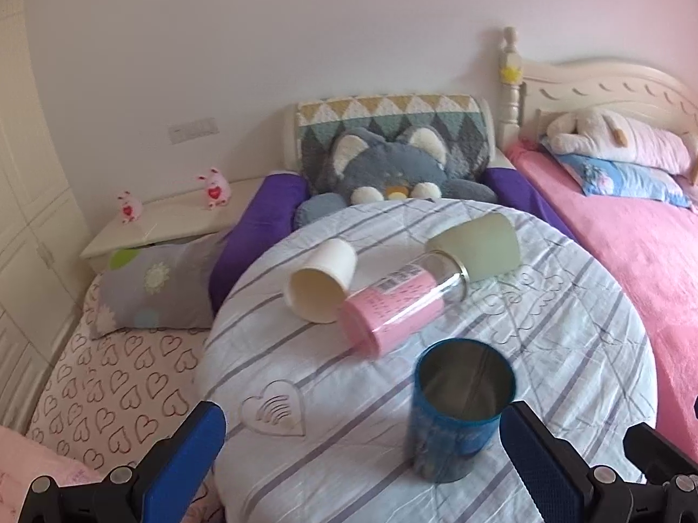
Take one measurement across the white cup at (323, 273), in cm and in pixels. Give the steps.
Real span ≈ 10.8 cm
Opposite edges: (303, 318), (340, 238)
Apparent span = √((340 − 303)² + (318 − 238)²) = 88 px
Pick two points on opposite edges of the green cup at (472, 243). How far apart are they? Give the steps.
Real span ≈ 7.3 cm
Opposite edges: (464, 221), (485, 279)
Apparent span = √((485 − 464)² + (279 − 221)²) = 62 px
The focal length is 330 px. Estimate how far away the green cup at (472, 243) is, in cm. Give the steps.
Distance = focal length × real span ÷ apparent span = 330 × 7.3 ÷ 62 = 38.9 cm
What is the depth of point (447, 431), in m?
0.178
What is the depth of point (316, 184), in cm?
108.4
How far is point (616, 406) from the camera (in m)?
0.252
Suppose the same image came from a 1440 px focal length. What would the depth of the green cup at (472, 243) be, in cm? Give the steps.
Distance = focal length × real span ÷ apparent span = 1440 × 7.3 ÷ 62 = 169.5 cm
